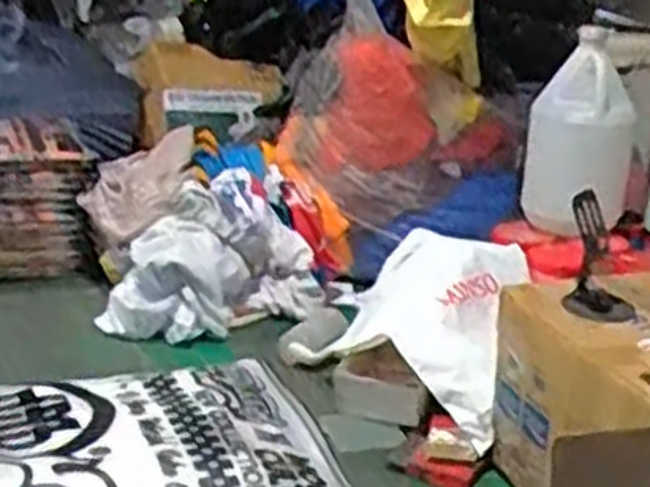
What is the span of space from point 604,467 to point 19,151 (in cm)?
120.7

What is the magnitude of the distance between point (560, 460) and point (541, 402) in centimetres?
24.3

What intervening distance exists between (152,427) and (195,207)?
1136 millimetres

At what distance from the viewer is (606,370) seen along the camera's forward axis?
42.04 inches

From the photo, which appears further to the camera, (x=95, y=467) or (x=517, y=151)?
(x=517, y=151)

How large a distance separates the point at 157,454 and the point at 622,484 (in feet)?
1.68

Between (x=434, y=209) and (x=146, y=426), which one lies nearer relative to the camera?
(x=146, y=426)

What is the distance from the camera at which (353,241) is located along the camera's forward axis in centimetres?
187.2

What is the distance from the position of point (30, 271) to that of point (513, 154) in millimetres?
850

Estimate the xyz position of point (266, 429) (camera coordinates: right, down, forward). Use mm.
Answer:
(-37, 118, 677)

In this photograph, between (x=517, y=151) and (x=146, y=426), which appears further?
(x=517, y=151)

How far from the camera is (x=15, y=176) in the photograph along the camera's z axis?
1.81 meters

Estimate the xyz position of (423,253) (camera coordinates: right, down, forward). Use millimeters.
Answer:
(141, 15, 1532)

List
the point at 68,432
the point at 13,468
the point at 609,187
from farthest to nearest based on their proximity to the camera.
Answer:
the point at 609,187 → the point at 68,432 → the point at 13,468

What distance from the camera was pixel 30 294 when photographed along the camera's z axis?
182.8cm

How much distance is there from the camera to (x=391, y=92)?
1812 mm

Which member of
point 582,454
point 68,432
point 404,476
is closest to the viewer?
point 68,432

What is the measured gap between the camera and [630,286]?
1.31 m

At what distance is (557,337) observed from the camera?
116.8 centimetres

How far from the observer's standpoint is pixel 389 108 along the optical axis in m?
1.84

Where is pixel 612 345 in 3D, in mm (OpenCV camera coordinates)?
(303, 107, 1104)

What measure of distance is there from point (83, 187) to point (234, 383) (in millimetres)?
1203

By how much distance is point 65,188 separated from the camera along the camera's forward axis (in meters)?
1.88
